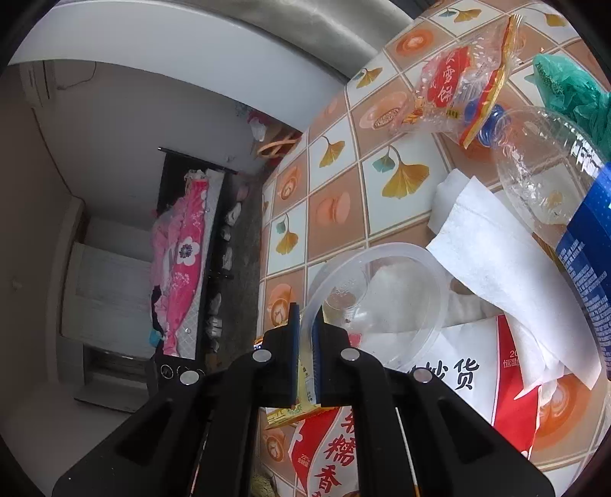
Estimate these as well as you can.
Of the cup near (401,306) and pixel (125,271), the shallower in depth is the cup near (401,306).
Looking at pixel (469,184) and pixel (375,144), the one further back is pixel (375,144).
From where the picture was taken, pixel (292,56) is about 53.5cm away.
Along the camera's viewing axis, pixel (262,164) is 194.9cm out.
Along the camera's viewing axis, pixel (201,265) is 177.8cm out.
The distance of pixel (125,271) from the cup near (401,306) is about 438.3cm.
The distance separating pixel (375,144) and pixel (292,56) is roughly 57.9cm.
Pixel (346,76) sits 59.6cm from the camera.
